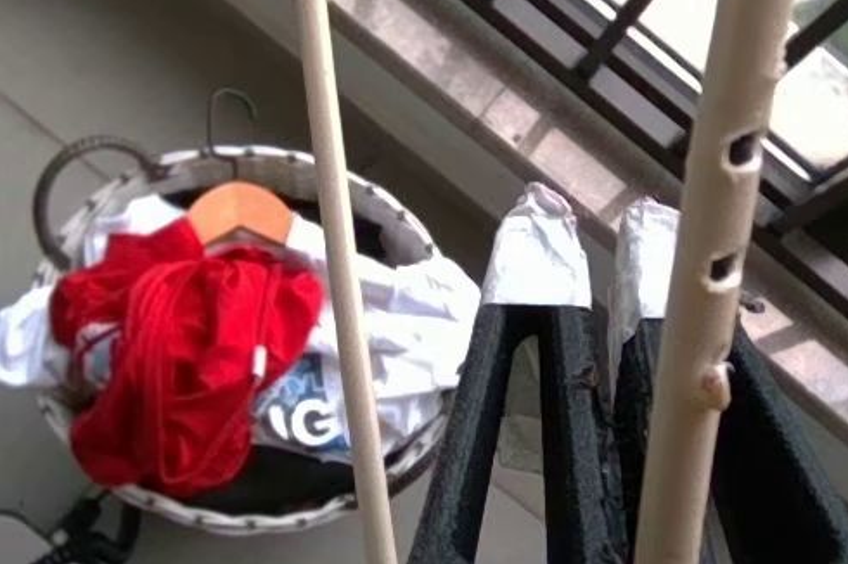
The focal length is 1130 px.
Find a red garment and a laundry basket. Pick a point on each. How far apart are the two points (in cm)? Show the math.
Red garment: at (199, 307), depth: about 90.7 cm
Laundry basket: at (284, 497), depth: about 97.6 cm
Offset in the image plane: about 17.5 cm
Depth offset = 97.6 - 90.7 = 6.9 cm
Total distance = sqrt(offset in the image plane^2 + depth offset^2) = sqrt(17.5^2 + 6.9^2) = 18.8 cm
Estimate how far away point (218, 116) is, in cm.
135.6
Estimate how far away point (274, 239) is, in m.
1.004
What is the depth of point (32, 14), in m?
1.340
